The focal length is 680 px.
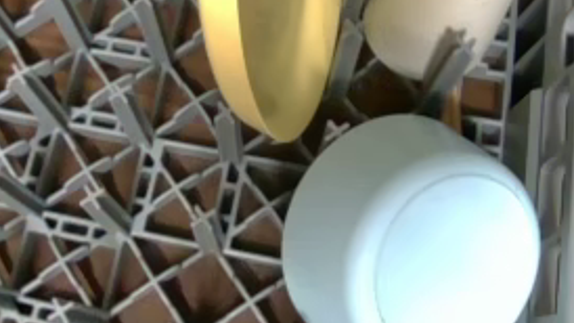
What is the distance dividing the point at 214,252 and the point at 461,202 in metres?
0.146

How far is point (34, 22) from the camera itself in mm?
416

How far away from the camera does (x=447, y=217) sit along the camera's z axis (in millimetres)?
291

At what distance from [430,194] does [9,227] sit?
0.785 feet

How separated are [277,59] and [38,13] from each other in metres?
0.169

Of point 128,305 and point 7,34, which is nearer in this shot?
point 128,305

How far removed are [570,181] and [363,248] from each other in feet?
0.334

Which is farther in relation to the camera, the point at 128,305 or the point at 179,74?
the point at 179,74

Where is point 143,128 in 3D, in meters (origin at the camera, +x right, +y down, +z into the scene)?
(-0.084, -0.019, 0.385)

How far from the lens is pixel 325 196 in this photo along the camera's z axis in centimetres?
30.0

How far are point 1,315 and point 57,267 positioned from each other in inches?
1.63

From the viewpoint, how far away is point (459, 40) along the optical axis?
0.353m

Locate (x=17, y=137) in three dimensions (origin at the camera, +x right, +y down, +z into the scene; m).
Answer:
(-0.165, -0.015, 0.399)

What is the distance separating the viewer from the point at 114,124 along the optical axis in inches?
15.76

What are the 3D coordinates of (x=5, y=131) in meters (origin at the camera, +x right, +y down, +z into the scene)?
(-0.174, -0.019, 0.399)

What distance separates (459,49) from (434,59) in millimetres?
22

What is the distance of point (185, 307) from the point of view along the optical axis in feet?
1.235

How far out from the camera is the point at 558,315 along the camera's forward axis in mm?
304

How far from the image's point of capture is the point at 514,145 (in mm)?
386

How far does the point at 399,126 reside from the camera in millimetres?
317
